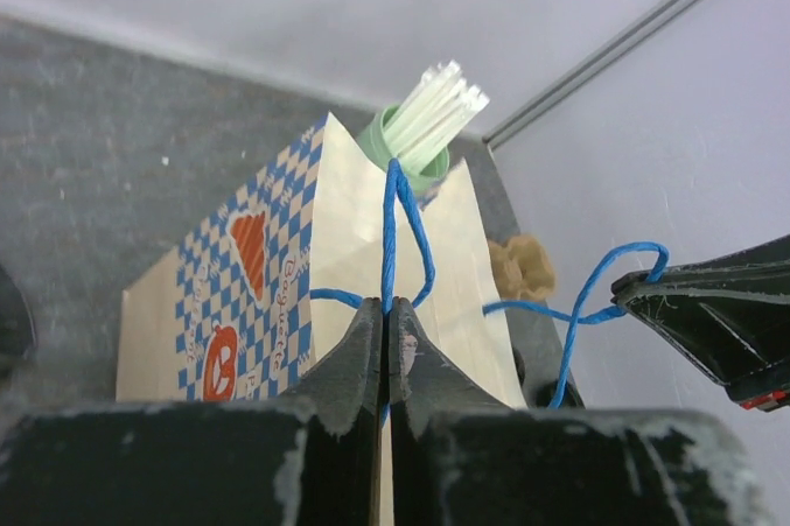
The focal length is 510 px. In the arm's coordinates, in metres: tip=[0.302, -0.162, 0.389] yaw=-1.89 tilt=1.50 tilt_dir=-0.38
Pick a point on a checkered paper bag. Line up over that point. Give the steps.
Checkered paper bag: at (229, 332)
Spot straight below the gripper: (109, 484)
Gap right in the picture ≈ 0.004 m
Gap up in the picture ≈ 0.050 m
Picture right, in the arm's axes = (cos(yaw), sin(yaw)) = (cos(-1.89), sin(-1.89)) = (-0.314, -0.949)
Picture up, in the arm's axes = (-sin(yaw), cos(yaw)) = (0.949, -0.314)
Move = gap right × picture right + gap up × picture up = 0.004 × (-0.314, -0.949) + 0.050 × (0.949, -0.314) = (0.046, -0.019) m
Goal = tip + move = (0.302, -0.162) + (0.046, -0.019) = (0.348, -0.181) m
Distance to move = √(0.046² + (-0.019)²) = 0.050 m
Lined up before the move (within 0.02 m)? 0.050 ≥ 0.02, so no
